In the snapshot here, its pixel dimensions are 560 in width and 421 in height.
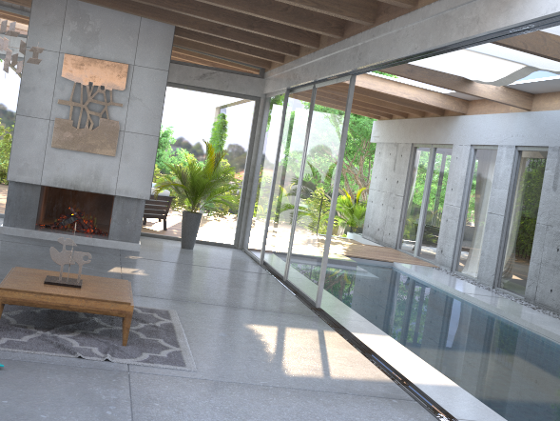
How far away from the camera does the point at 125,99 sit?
1216 centimetres

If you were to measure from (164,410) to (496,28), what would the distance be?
3.36 metres

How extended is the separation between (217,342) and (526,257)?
7.90 metres

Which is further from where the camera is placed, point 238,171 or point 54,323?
point 238,171

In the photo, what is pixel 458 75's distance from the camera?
13615mm

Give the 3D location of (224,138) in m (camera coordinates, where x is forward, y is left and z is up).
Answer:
(14.65, 0.96, 1.25)

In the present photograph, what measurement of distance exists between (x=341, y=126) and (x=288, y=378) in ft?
13.6

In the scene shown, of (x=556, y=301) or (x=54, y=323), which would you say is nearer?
(x=54, y=323)

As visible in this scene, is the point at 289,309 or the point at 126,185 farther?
the point at 126,185

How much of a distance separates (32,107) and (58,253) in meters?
5.53

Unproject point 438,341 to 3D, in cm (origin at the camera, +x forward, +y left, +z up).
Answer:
(929, -173, -143)

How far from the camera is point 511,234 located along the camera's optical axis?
1435 cm

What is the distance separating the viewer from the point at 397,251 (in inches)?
745

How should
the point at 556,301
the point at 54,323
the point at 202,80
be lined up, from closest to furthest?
the point at 54,323 < the point at 556,301 < the point at 202,80

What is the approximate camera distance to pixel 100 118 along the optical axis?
475 inches

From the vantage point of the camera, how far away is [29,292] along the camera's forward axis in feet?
21.1

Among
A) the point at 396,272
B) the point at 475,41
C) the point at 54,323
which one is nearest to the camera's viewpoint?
the point at 475,41

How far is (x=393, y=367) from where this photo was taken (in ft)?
24.2

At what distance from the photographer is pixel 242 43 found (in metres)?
11.9

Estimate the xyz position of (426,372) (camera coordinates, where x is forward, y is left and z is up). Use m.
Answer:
(7.39, -1.27, -1.41)

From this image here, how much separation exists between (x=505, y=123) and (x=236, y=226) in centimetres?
508

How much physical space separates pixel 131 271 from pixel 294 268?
2.18 meters

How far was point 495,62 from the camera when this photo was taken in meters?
12.0
